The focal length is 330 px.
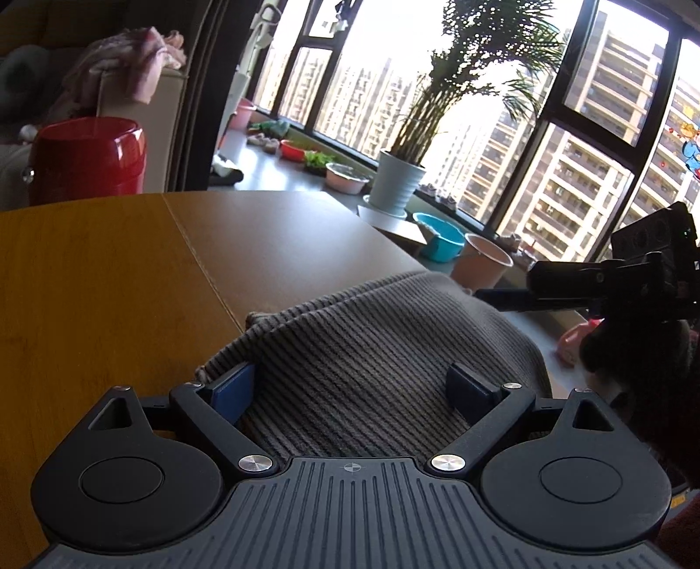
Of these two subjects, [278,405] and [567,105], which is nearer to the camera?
[278,405]

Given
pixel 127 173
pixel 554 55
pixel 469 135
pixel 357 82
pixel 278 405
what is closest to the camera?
pixel 278 405

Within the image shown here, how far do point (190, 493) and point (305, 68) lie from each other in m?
3.693

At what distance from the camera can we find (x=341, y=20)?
2278 mm

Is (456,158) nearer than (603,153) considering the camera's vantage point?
No

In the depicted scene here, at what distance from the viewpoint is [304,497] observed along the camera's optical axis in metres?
0.052

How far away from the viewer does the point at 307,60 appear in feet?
9.212

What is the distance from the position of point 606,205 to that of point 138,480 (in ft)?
7.195

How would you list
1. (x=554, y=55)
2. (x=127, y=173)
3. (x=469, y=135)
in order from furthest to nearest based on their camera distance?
1. (x=469, y=135)
2. (x=554, y=55)
3. (x=127, y=173)

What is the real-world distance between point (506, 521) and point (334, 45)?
3420 mm

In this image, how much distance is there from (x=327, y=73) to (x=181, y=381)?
327.9 centimetres

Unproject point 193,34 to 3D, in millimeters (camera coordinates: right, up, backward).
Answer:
(-489, 795, -696)

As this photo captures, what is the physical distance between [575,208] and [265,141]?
2615 mm

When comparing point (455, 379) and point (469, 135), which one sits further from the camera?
point (469, 135)

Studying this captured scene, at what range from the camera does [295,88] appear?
9.906 feet

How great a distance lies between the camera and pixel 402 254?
0.420 m

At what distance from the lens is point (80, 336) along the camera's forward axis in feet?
0.511

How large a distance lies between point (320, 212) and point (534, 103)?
193.4cm

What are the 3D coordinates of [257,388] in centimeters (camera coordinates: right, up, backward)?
(-3.7, -3.9, -12.2)

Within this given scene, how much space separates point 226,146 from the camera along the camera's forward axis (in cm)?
249.3

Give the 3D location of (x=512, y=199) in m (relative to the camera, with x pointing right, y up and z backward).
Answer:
(1.041, 0.582, -1.878)

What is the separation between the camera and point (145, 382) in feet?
0.513

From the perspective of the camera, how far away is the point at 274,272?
0.958 feet
